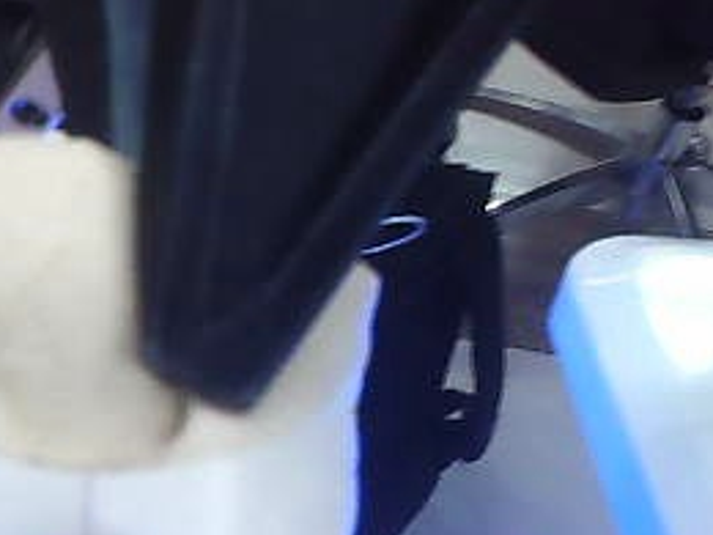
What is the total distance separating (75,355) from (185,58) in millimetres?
24

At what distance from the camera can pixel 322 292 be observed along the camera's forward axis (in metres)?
0.098

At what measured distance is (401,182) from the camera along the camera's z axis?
103 millimetres

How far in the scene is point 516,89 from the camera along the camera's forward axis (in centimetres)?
166.8

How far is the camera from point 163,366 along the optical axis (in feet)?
0.295

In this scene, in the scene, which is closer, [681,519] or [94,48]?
[94,48]

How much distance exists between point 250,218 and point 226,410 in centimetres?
1.5

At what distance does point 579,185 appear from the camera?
1.570 metres

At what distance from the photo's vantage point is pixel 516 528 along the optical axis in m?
1.295

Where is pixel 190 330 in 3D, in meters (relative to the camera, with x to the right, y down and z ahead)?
(-0.012, 0.005, 0.090)

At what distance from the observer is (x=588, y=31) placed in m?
1.216

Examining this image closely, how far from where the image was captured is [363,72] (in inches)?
4.23

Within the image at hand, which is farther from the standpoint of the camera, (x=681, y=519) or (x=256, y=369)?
(x=681, y=519)

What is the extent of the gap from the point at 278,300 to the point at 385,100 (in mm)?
22

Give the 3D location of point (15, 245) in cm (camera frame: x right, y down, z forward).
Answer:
(-2.6, -0.2, 9.2)

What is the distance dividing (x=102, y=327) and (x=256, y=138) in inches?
0.77

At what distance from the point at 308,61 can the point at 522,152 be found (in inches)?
60.37

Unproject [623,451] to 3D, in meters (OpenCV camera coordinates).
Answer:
(0.074, 0.052, 0.363)

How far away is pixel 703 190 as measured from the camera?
1.553 m
